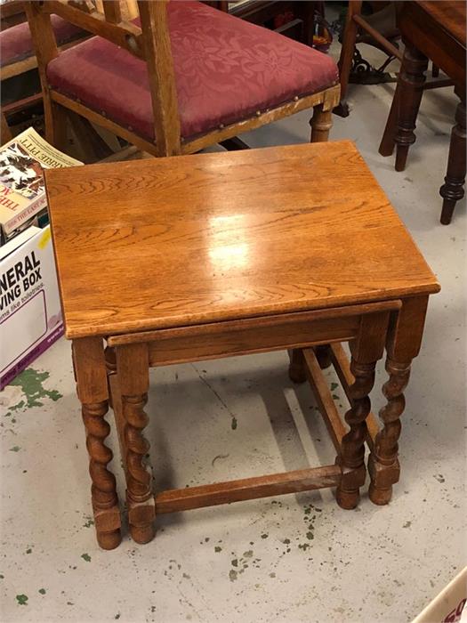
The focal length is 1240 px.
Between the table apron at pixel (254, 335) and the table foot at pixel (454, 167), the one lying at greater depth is the table foot.
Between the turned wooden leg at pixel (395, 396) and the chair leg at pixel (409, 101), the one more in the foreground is the turned wooden leg.
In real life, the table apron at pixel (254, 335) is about 1.4 ft long.
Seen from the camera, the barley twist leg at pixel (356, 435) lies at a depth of 6.7 ft.
